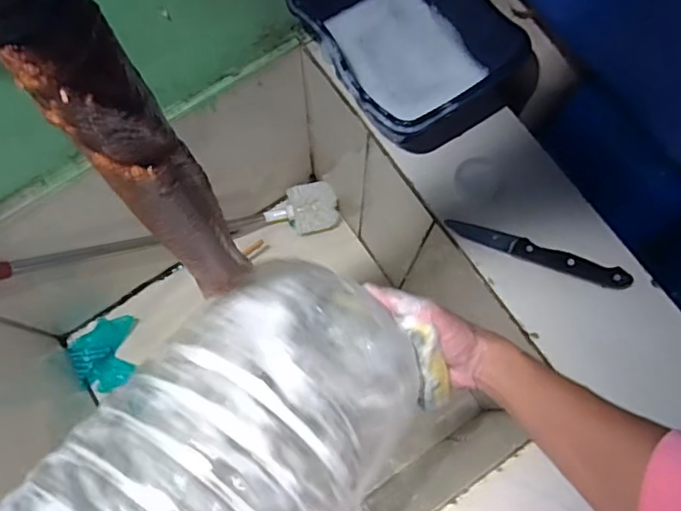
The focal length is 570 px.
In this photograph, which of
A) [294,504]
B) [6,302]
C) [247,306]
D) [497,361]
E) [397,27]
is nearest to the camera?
[294,504]

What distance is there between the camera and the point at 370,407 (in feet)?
1.779

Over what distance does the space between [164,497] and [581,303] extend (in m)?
0.426

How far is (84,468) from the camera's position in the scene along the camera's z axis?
1.092 ft

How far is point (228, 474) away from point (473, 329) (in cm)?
24.1

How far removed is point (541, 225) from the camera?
58.2 centimetres

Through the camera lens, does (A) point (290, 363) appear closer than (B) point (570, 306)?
Yes

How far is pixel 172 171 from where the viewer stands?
246mm

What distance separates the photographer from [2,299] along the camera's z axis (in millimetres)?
809

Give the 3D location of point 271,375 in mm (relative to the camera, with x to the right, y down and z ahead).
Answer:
(-46, 80, 376)

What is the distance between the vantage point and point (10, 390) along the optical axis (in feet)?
2.393

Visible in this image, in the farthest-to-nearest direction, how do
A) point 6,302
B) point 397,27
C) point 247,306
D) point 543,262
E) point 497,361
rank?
1. point 6,302
2. point 397,27
3. point 543,262
4. point 497,361
5. point 247,306

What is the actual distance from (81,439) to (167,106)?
0.375 m

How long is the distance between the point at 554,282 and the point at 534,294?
22 mm

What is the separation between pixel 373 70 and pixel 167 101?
22.0 cm

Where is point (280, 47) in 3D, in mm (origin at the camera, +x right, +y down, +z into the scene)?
(-67, -230, 640)

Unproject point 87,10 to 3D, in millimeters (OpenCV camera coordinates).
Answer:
(-74, -72, 167)

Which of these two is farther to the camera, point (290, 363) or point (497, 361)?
point (497, 361)

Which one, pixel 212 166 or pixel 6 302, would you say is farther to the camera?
pixel 212 166

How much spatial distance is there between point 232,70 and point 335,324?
1.009 feet

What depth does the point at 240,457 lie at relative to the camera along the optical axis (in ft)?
1.126

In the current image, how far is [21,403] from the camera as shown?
0.744 m

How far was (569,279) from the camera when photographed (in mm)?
568
